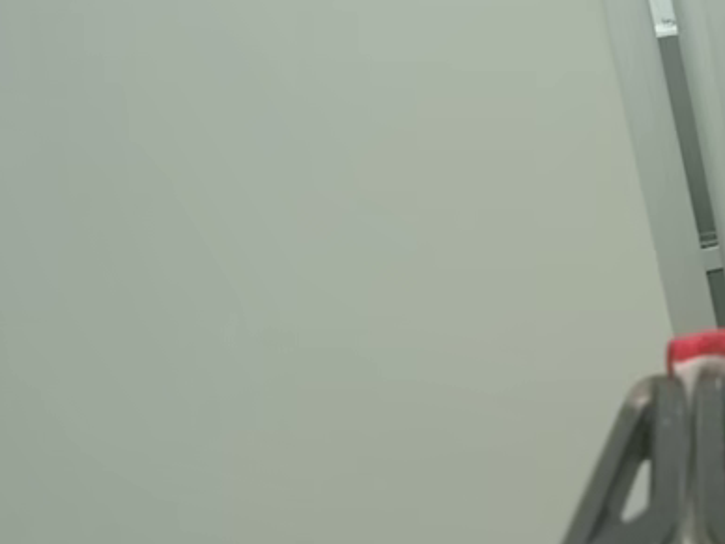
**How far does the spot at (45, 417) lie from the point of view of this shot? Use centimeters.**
60.1 cm or so.

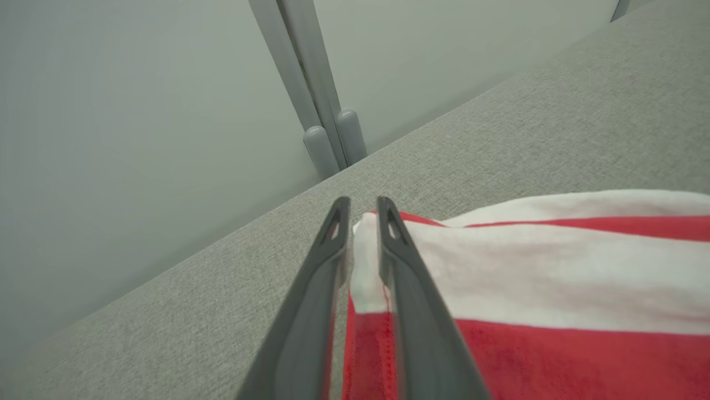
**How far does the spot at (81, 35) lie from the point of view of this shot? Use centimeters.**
23.1 cm or so.

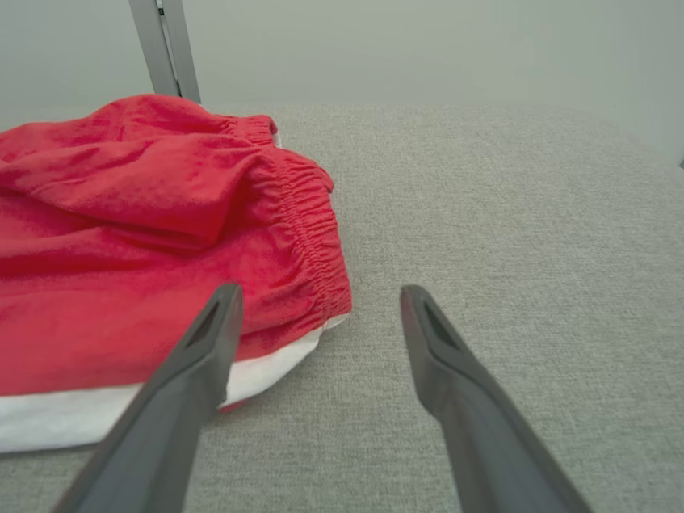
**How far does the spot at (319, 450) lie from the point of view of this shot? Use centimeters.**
14.3 cm or so.

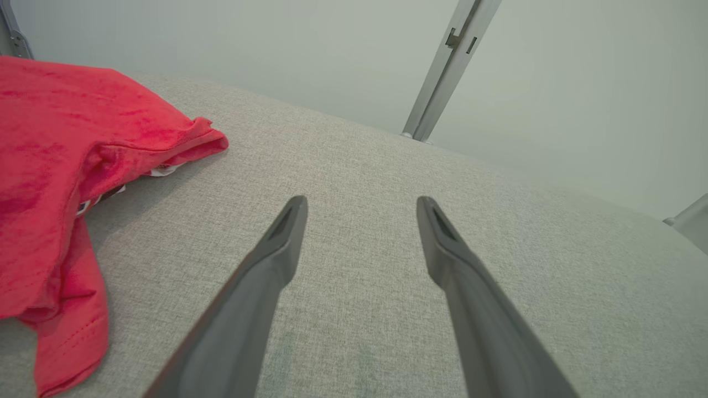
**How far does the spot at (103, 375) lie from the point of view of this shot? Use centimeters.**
12.7 cm or so.

